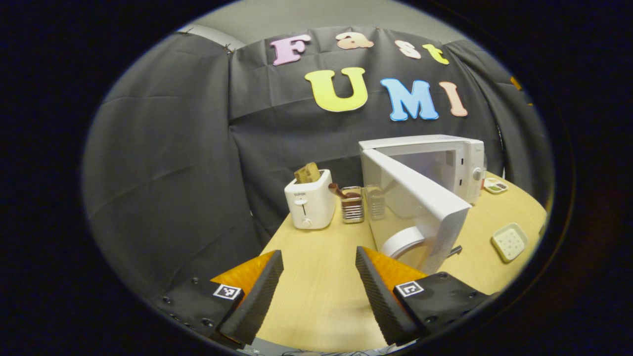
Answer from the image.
Between the white toaster at (306, 202) and the wooden table at (321, 291), the more distant from the lens is the white toaster.
The camera's distance to the white microwave at (447, 155) comes out to 15.5 inches.
The camera depth at the spot at pixel (316, 221) is 20.3 inches.
The camera is separated from the spot at pixel (286, 276) by 12.7 inches.
